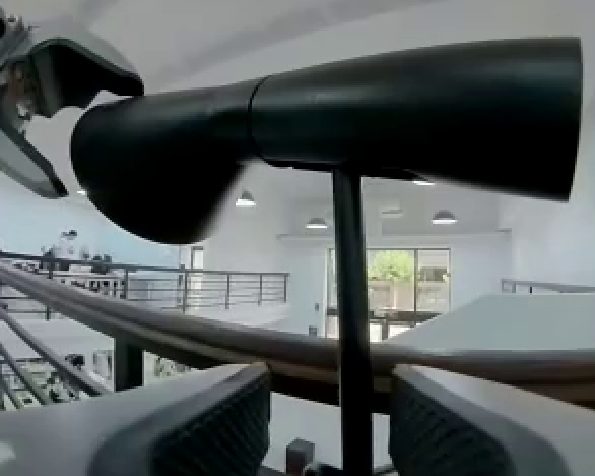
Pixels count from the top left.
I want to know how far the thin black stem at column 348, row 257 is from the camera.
approx. 0.4 feet

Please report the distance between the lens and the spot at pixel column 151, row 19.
approx. 10.1 feet

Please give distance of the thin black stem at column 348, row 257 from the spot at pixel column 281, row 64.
approx. 14.7 feet

